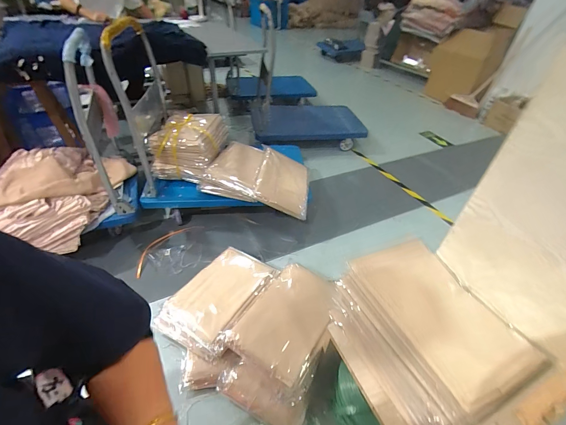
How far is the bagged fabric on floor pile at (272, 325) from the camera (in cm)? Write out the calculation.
Endpoints: (321, 276), (257, 365)
Real span ≈ 38.2 cm
Apparent span = sqrt((321 - 257)^2 + (365 - 276)^2) = 110 px
Focal length ≈ 290 px
Depth = focal length * real span / apparent span = 290 * 38.2 / 110 = 100.7 cm
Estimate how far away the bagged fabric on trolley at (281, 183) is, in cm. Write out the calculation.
Endpoints: (264, 146), (305, 220)
Real span ≈ 42.9 cm
Apparent span = sqrt((305 - 264)^2 + (220 - 146)^2) = 85 px
Depth = focal length * real span / apparent span = 290 * 42.9 / 85 = 146.4 cm
